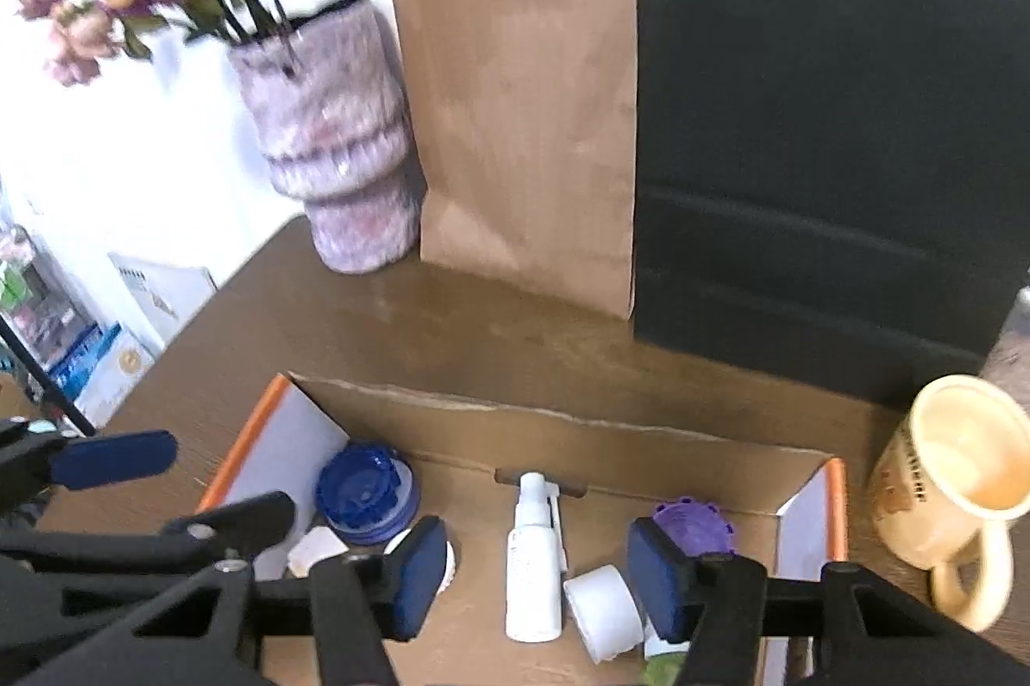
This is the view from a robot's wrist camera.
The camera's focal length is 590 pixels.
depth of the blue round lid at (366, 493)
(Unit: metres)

About 0.336 metres.

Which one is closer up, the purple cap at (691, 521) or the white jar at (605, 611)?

Closer: the white jar

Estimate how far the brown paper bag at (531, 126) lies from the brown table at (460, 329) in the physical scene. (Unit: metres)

Around 0.166 metres, point to point.

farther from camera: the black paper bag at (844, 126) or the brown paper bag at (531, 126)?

It's the brown paper bag.

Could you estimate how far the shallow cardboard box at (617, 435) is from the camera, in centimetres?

Around 29.9 centimetres.

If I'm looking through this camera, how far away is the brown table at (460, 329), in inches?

Maybe 17.9 inches.

